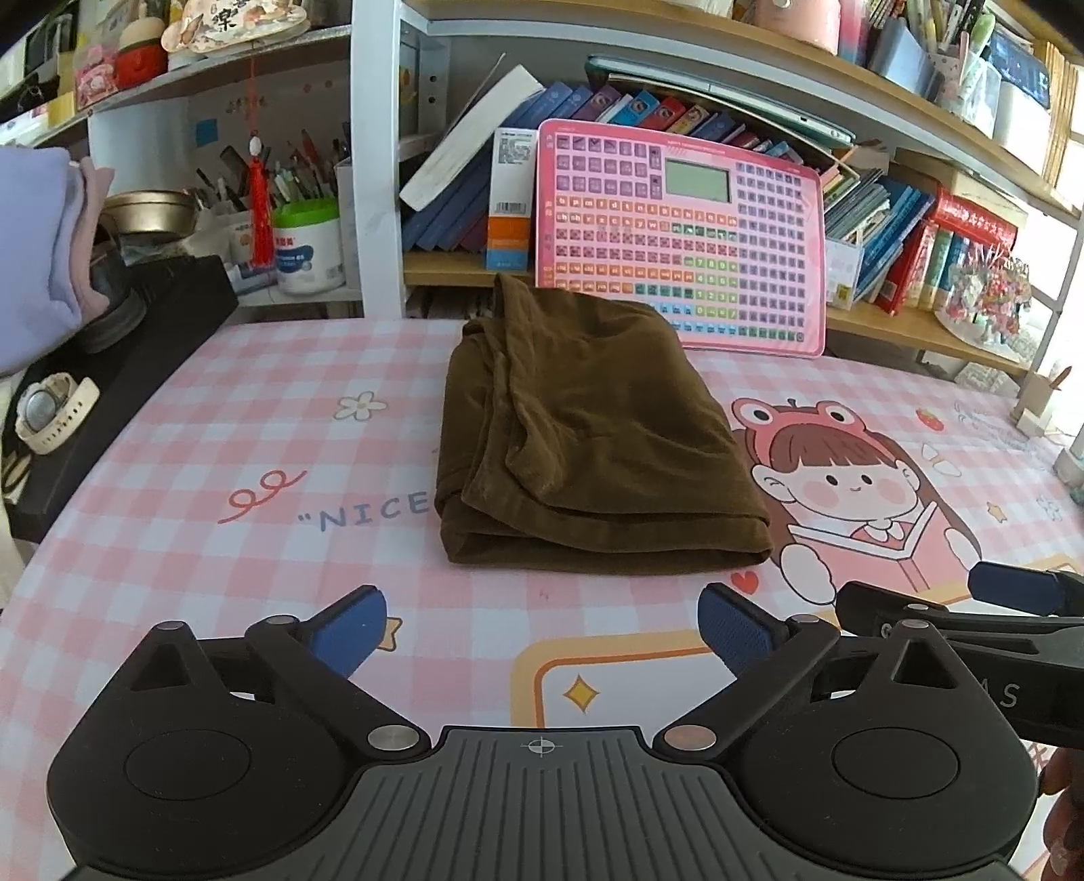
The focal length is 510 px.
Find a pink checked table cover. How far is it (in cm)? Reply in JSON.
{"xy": [237, 421], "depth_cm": 32.7}
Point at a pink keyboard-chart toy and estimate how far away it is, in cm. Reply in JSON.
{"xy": [684, 238], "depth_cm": 42.9}
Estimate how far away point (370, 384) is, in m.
0.373
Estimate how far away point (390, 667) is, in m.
0.203
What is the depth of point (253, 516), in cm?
26.1
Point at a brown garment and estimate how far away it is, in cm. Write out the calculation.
Pixel: (582, 434)
Edges: (442, 417), (732, 435)
Span in the image = √((732 − 442)² + (435 − 417)²) = 291 px
Actual span ≈ 15.7 cm
Distance from the camera = focal length × actual span / span in the image = 510 × 15.7 / 291 = 27.5 cm
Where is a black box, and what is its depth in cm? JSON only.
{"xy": [115, 380], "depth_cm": 29.8}
